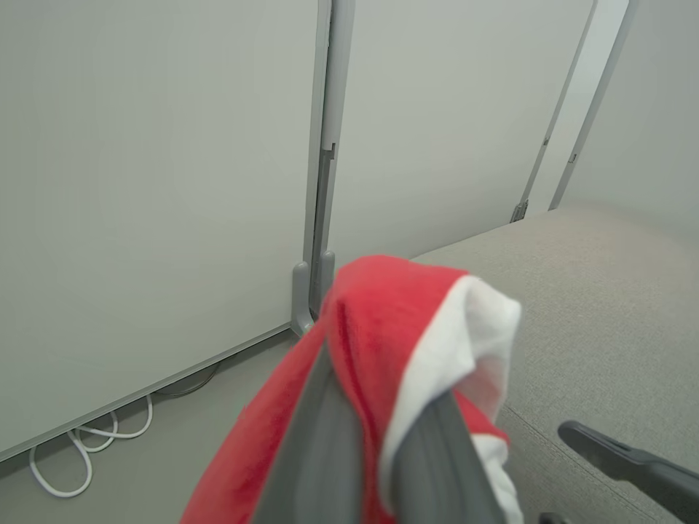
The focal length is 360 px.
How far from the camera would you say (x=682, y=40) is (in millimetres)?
911

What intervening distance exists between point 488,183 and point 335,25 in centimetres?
81.0

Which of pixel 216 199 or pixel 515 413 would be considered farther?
pixel 216 199

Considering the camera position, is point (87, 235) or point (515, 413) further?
point (87, 235)

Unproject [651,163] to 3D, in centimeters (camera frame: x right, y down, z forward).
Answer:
(100.2, -32.8, 106.6)

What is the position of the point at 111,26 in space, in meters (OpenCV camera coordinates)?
(-0.277, -0.274, 0.417)

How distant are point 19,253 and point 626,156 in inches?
61.54

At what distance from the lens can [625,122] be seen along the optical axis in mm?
1100

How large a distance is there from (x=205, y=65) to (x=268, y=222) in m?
0.281

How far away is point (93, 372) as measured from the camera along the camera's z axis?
0.608 metres

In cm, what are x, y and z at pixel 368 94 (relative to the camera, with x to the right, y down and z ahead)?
(3.7, -33.7, 70.5)

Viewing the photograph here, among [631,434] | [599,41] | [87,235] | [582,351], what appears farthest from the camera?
[599,41]

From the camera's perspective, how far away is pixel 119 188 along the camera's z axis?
0.506 metres

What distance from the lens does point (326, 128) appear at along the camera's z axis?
68.7 cm

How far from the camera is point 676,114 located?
3.194 ft

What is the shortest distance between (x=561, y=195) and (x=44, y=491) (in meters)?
1.699

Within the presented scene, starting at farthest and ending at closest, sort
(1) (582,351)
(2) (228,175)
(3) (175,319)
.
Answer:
(3) (175,319) > (2) (228,175) > (1) (582,351)

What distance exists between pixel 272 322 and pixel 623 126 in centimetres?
129.8

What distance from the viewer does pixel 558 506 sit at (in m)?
0.351

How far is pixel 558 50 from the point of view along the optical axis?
1.083m

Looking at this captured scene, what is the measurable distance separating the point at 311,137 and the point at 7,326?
526 mm

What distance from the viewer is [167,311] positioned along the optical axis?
0.645 meters

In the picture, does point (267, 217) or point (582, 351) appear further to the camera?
point (267, 217)
